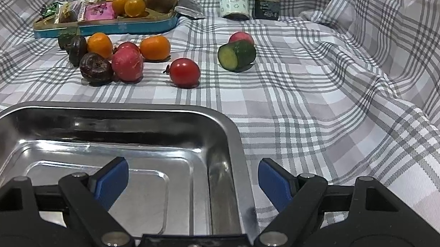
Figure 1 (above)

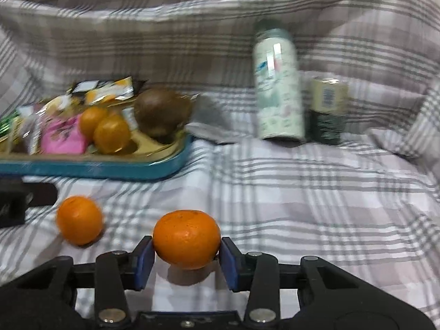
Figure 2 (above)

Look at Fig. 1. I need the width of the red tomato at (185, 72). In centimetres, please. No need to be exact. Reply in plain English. The breadth of the red tomato at (185, 72) is about 4 centimetres.
